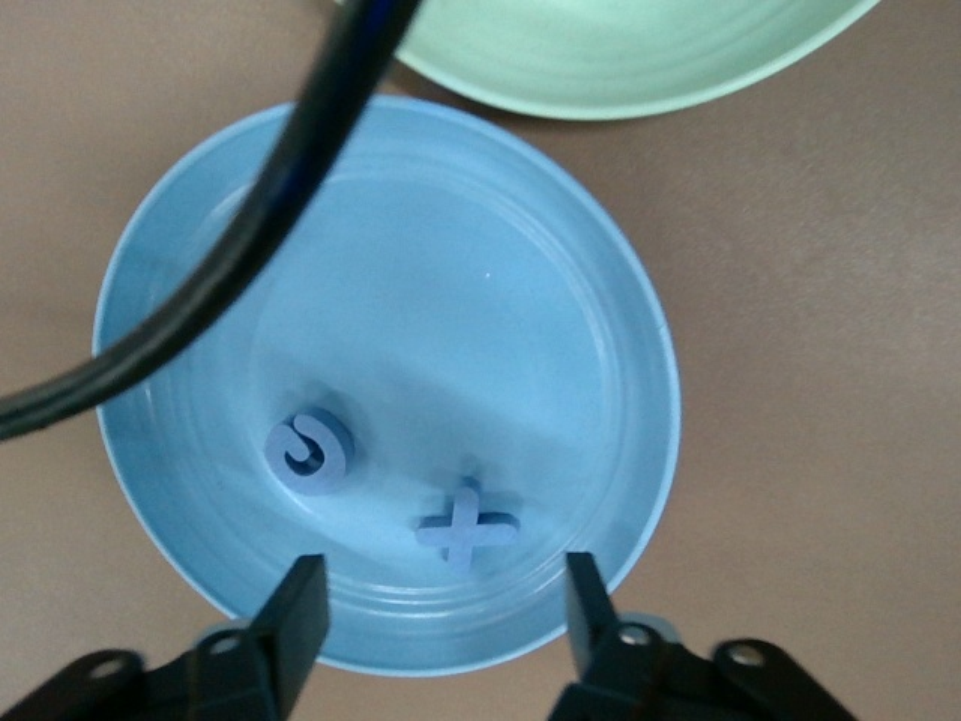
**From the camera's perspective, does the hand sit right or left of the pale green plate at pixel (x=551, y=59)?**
Left

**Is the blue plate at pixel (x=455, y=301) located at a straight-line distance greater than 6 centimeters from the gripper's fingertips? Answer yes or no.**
Yes

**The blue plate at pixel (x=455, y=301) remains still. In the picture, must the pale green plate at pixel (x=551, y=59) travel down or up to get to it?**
Down

